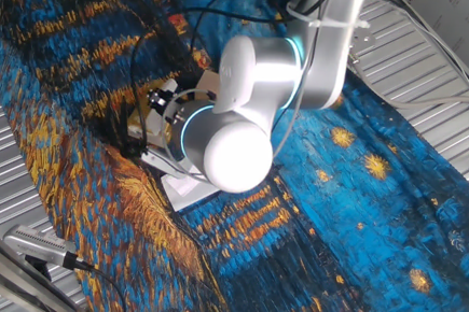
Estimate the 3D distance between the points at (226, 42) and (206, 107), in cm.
13.0
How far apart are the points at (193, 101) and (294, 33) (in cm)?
20.1
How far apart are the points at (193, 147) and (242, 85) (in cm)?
11.5
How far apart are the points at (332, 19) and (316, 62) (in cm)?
6.1
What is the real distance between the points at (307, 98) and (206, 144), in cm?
15.6
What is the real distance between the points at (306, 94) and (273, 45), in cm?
8.1
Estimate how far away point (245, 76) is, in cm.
63.2
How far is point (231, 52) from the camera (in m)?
0.646
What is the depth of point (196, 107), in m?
0.758
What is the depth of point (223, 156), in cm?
59.7
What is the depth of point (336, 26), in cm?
63.1
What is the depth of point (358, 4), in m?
0.624
